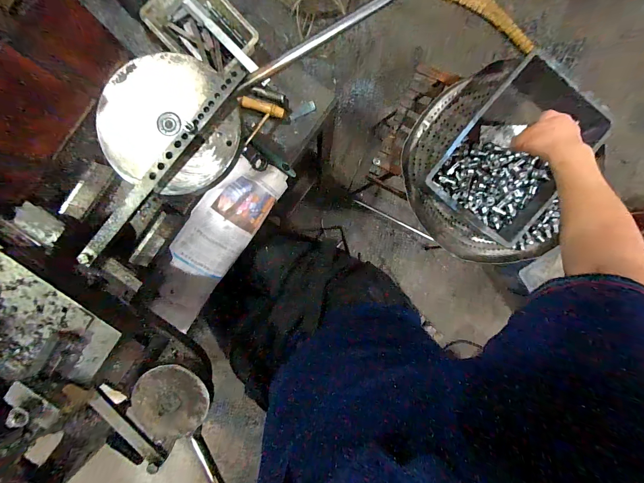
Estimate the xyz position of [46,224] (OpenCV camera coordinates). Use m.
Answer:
(-0.384, -0.023, 0.391)

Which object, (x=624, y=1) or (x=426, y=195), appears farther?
(x=624, y=1)

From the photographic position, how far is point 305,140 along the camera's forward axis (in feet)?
1.775

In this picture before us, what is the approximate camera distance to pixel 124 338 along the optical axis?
0.394 metres

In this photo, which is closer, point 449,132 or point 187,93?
point 187,93

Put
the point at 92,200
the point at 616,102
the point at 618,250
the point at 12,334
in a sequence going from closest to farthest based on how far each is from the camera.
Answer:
the point at 618,250
the point at 12,334
the point at 92,200
the point at 616,102

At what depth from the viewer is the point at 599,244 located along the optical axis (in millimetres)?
325

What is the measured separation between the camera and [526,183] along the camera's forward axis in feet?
1.750

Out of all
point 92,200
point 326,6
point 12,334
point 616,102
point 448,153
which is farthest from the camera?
point 616,102

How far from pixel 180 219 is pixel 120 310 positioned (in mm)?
150

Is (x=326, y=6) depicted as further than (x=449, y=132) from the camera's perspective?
Yes

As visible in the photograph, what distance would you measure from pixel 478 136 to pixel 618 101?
5.080ft

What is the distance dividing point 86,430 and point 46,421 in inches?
15.37

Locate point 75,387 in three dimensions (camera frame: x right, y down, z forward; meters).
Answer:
(-0.292, 0.173, 0.333)

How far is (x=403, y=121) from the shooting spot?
1.962 ft

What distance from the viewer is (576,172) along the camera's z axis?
367mm

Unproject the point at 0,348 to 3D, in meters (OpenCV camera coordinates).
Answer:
(-0.391, 0.130, 0.342)

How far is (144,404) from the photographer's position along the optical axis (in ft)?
1.232

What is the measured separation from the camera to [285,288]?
0.545 meters

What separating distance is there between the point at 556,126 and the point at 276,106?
44.5cm

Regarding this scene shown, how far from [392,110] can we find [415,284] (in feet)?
2.821

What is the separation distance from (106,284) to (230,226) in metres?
0.198

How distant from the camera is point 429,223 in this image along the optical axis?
1.935 feet
